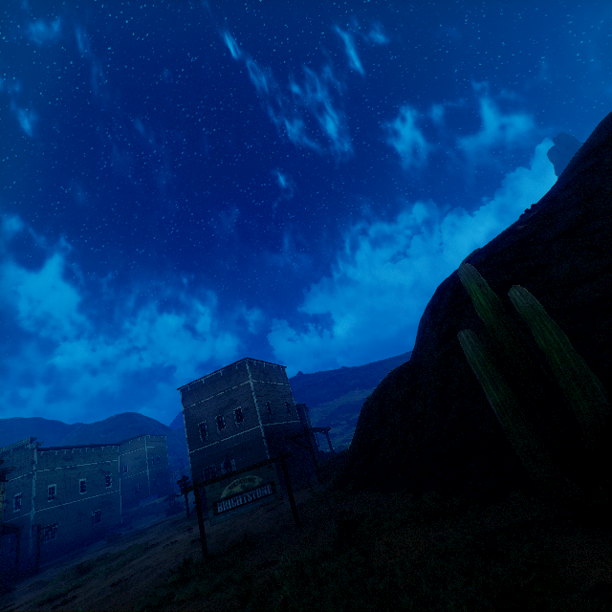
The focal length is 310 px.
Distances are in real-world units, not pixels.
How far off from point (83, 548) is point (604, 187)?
51.7 metres

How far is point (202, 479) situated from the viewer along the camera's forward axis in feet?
88.3

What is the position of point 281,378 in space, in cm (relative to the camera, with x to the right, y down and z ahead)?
(-269, 797, 3378)

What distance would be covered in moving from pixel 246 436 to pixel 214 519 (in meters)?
17.6

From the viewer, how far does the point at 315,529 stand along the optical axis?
345 inches

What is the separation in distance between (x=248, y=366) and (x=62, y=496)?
29687 mm

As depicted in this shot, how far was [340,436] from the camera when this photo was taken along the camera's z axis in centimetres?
7994

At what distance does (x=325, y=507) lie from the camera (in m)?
10.7

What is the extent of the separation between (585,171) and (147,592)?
1965cm

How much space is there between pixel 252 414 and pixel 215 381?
5.24 metres

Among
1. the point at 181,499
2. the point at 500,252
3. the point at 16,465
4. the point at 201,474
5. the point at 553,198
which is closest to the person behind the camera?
the point at 500,252

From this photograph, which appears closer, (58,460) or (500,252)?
(500,252)

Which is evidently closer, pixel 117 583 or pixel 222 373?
pixel 117 583

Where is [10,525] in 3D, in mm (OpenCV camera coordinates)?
(-23213, 17269, 24078)

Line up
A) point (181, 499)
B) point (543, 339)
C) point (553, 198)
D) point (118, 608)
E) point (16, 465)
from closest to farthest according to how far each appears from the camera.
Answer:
1. point (543, 339)
2. point (118, 608)
3. point (553, 198)
4. point (16, 465)
5. point (181, 499)

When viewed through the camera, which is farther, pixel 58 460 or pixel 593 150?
pixel 58 460

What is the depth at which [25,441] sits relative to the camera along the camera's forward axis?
1399 inches

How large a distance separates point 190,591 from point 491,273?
38.2ft

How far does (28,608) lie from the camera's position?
38.1ft

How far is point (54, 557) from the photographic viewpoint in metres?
33.1

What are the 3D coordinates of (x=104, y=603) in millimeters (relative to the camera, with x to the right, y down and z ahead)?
(-5756, 8518, 8750)

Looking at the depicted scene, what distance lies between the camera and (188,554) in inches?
451

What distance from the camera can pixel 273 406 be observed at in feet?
96.2
